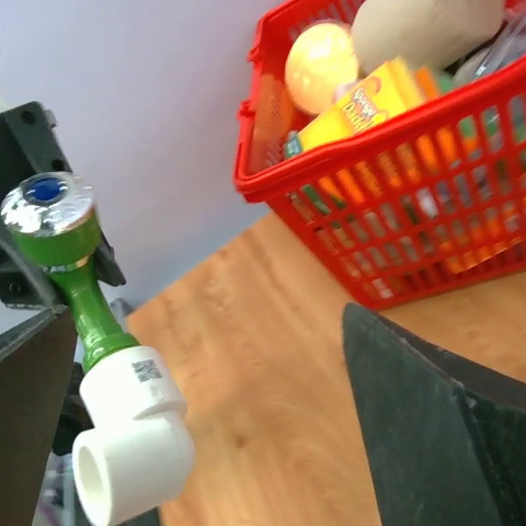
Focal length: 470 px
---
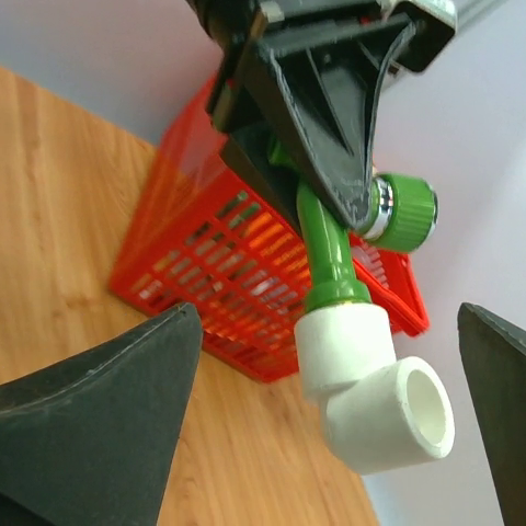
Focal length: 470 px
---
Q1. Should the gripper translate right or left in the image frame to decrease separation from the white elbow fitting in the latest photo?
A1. right

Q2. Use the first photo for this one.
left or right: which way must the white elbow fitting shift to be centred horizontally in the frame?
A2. right

